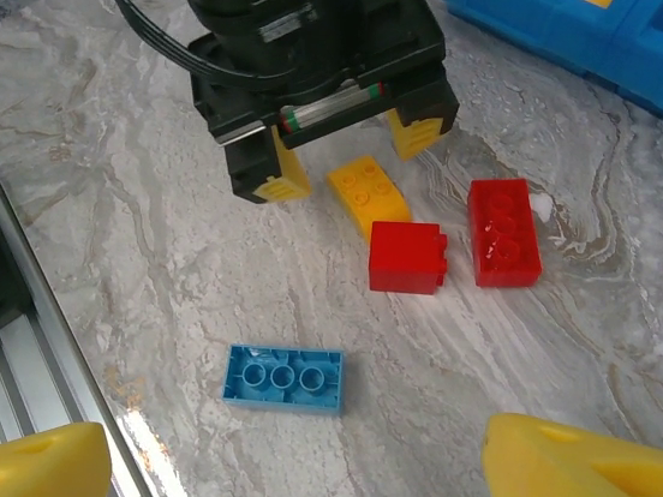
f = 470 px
[request] The distance from the gripper fingertips to the light blue brick at <284, 378> is what? Use millimetres. A rough figure will do.
[reply] 168
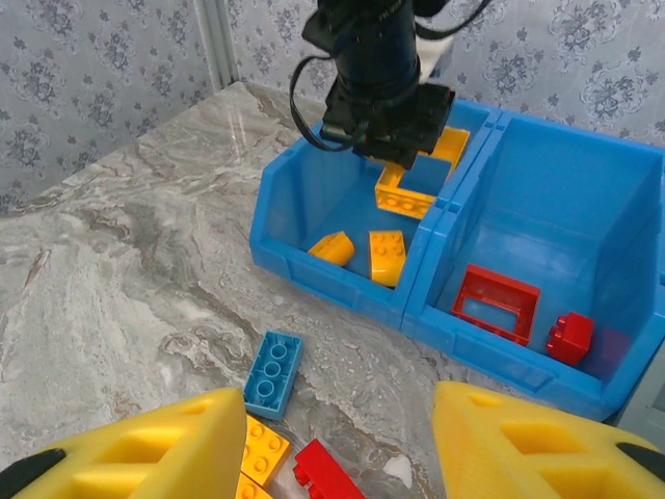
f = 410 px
[request] The distance from the gripper fingertips to the light blue brick at <272, 372> is what? Use millimetres. A rough figure will do.
[reply] 245
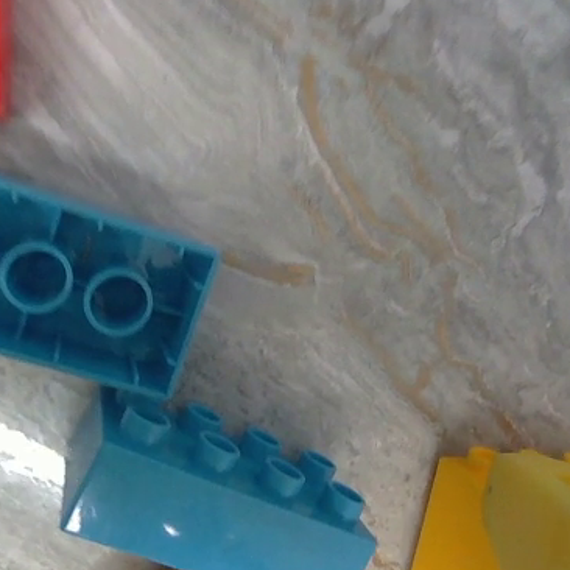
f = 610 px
[request] The distance from the gripper fingertips to the studded blue brick at <197, 522> is what? Use millimetres. A rough figure will do.
[reply] 30
